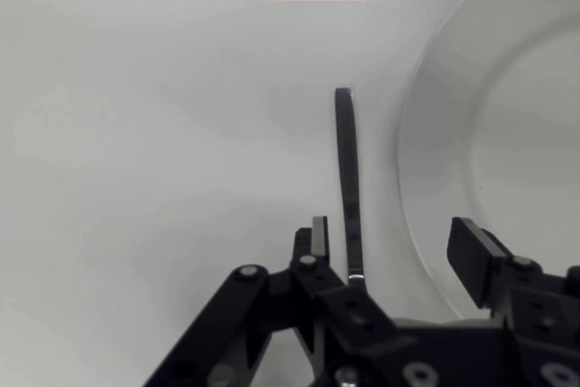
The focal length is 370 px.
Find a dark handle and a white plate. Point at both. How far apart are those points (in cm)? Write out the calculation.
Dark handle: at (349, 166), depth ≈ 22.2 cm
White plate: at (441, 134), depth ≈ 20.6 cm
Offset in the image plane ≈ 5.3 cm
Depth offset = 22.2 - 20.6 = 1.6 cm
Distance = √(offset in the image plane² + depth offset²) = √(5.3² + 1.6²) = 5.5 cm
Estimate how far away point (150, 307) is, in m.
0.219
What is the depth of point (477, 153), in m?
0.214
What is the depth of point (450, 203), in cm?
20.6
